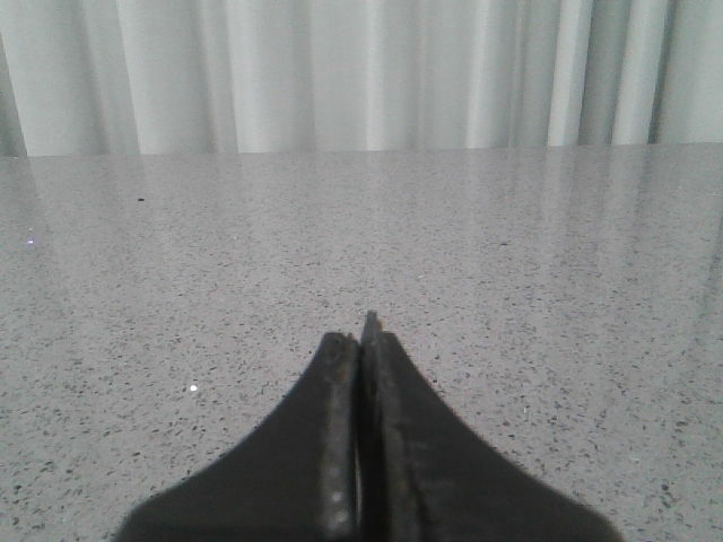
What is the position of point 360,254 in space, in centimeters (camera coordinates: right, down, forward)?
(-0.1, 0.6, 41.0)

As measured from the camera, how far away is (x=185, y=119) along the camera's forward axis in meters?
0.743

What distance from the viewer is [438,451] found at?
7.4 cm

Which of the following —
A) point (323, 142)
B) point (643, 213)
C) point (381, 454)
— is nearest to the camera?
point (381, 454)

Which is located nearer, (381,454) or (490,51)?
(381,454)

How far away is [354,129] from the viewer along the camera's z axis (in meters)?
0.741

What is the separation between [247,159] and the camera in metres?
0.720

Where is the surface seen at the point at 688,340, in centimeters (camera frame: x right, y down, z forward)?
(16.8, 4.9, 28.8)

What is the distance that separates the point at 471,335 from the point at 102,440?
18.3 centimetres

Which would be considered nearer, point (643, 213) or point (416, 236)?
point (416, 236)

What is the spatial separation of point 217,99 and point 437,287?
50.4 cm

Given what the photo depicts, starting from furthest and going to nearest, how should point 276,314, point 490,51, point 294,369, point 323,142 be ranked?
1. point 323,142
2. point 490,51
3. point 276,314
4. point 294,369

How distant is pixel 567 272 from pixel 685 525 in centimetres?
20.2

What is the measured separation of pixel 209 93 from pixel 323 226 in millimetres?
368

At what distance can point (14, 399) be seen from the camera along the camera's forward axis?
26.2 centimetres

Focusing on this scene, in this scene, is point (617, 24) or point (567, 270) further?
point (617, 24)

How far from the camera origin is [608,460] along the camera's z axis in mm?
214

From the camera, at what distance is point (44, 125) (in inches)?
29.01

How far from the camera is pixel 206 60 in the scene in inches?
28.48

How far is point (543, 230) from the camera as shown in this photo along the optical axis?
443 mm

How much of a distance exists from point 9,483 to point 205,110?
1.983ft

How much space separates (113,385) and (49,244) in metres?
0.237

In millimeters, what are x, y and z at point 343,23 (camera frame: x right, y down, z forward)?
(-23, -277, 691)
